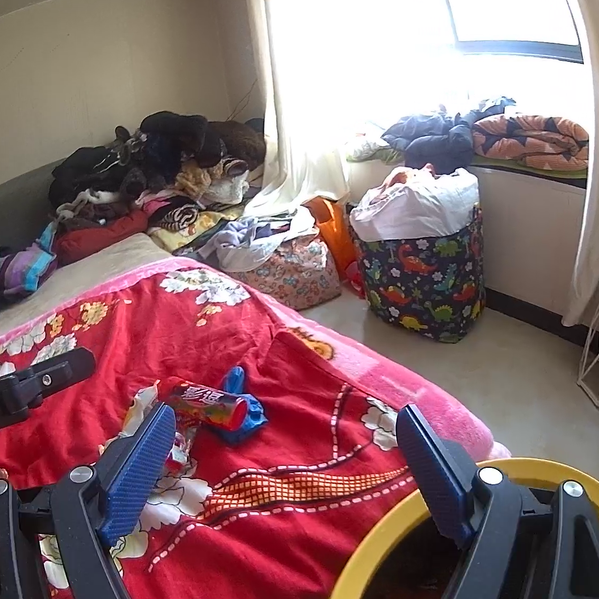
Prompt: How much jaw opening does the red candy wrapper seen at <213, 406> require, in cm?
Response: Approximately 3.3cm.

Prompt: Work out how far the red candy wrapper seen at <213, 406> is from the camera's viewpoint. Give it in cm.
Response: Approximately 28.2cm.

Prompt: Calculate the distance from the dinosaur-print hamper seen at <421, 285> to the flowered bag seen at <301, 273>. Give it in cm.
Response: Approximately 56.5cm.

